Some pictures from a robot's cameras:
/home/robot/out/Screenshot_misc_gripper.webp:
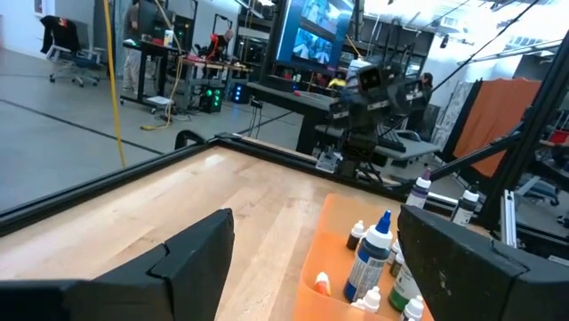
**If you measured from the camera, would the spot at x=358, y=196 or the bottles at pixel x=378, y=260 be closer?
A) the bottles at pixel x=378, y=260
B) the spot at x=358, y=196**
A) the bottles at pixel x=378, y=260

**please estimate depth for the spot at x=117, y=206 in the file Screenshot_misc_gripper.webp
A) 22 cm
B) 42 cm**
B) 42 cm

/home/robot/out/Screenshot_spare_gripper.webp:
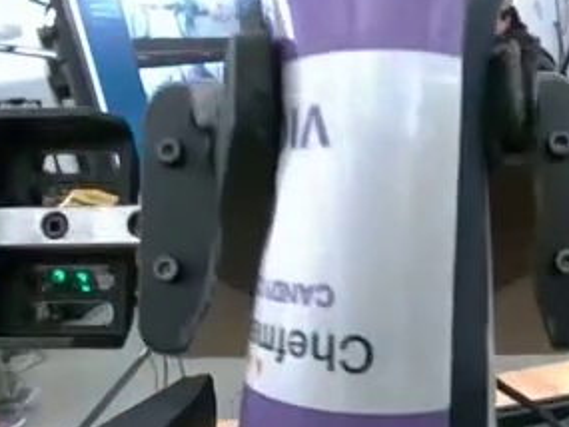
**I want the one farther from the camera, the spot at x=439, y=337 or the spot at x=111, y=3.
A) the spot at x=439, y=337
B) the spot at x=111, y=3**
B) the spot at x=111, y=3

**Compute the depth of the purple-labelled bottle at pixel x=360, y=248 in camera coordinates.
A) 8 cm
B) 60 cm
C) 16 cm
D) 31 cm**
A) 8 cm

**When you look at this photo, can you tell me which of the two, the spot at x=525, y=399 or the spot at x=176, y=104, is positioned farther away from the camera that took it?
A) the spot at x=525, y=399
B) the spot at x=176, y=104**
A) the spot at x=525, y=399

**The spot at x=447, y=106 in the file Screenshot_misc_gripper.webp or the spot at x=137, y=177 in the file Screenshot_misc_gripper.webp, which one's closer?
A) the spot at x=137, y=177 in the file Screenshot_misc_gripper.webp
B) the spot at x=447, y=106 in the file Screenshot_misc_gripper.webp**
A) the spot at x=137, y=177 in the file Screenshot_misc_gripper.webp

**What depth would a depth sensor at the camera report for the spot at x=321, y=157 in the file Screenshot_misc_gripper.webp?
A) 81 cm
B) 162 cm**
A) 81 cm

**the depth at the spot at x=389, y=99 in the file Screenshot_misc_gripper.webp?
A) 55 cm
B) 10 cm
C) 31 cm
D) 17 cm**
A) 55 cm

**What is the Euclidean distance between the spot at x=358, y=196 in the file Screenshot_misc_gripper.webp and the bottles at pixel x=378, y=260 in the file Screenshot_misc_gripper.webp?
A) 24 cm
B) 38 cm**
B) 38 cm

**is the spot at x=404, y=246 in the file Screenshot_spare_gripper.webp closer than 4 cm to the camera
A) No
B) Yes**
A) No

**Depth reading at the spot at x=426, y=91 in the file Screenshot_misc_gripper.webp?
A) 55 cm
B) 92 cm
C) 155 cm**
A) 55 cm

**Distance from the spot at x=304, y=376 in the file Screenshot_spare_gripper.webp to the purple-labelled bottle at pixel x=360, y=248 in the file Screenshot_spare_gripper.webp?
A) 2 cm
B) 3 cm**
A) 2 cm

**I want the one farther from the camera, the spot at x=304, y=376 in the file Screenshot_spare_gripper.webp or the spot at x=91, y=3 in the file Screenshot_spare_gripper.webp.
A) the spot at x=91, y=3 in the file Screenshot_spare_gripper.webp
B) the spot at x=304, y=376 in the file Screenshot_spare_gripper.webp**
A) the spot at x=91, y=3 in the file Screenshot_spare_gripper.webp

